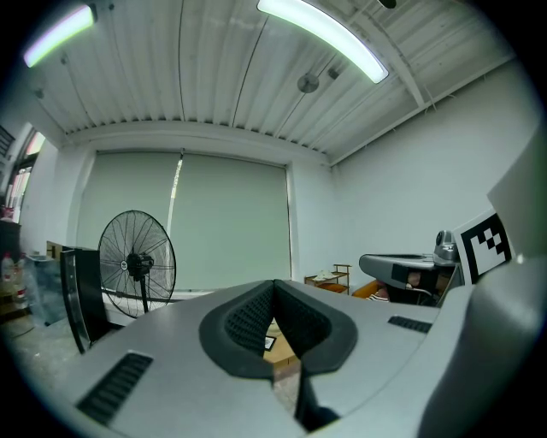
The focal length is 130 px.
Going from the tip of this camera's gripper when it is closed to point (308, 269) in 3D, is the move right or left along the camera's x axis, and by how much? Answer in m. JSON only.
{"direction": "right", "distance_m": 0.597}

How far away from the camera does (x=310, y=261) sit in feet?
6.67

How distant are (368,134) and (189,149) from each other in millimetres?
3091

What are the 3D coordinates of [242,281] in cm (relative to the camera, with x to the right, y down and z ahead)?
(-43.5, 97.5, 176.2)

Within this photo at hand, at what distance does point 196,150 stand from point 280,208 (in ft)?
5.75

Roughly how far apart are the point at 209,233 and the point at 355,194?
2.65 meters

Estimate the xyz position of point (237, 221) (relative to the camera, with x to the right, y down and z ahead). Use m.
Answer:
(-0.523, 0.097, 1.918)

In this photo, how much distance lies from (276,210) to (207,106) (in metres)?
1.94

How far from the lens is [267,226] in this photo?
6.912 feet

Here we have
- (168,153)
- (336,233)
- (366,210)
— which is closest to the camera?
(168,153)

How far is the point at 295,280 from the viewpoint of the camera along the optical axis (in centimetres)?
198.4

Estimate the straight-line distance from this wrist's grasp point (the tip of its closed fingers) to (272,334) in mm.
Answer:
1215

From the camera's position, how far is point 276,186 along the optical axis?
2333mm

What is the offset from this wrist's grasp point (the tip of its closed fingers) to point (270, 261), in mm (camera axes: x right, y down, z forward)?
(-31, 677, 1893)

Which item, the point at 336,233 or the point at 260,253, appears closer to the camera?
the point at 260,253

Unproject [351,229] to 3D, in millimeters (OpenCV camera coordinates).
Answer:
(1550, 275, 2290)

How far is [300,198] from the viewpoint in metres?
2.22

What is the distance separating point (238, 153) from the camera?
6.884ft

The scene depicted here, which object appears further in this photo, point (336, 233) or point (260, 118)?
point (336, 233)

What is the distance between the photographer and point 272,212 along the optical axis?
2190 mm

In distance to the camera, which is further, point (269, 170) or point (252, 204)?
point (269, 170)

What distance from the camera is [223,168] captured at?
1.99 meters

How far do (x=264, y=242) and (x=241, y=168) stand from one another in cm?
129.4

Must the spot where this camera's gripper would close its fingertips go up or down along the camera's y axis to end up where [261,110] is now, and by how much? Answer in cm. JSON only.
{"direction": "up", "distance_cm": 159.6}

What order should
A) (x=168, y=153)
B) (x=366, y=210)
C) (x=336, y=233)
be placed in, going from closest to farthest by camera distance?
(x=168, y=153) → (x=366, y=210) → (x=336, y=233)

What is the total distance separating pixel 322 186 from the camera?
8.303 feet

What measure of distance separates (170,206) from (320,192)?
2560mm
